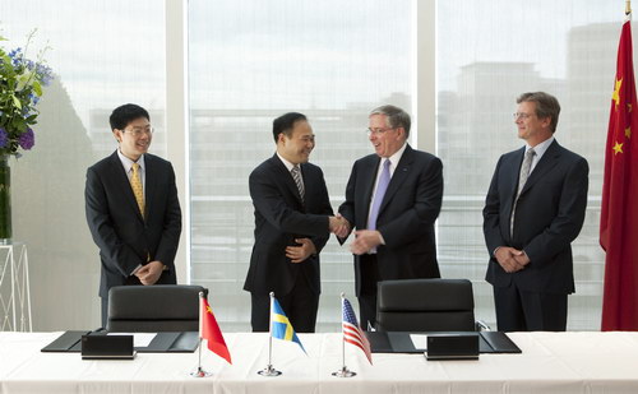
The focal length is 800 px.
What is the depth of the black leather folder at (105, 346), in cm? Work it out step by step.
Opposite edges: (81, 346), (134, 346)
Real span ≈ 20.4 cm
Span in the image = 134 - 81 = 53 px
Depth = focal length * real span / span in the image = 800 * 20.4 / 53 = 307.9 cm
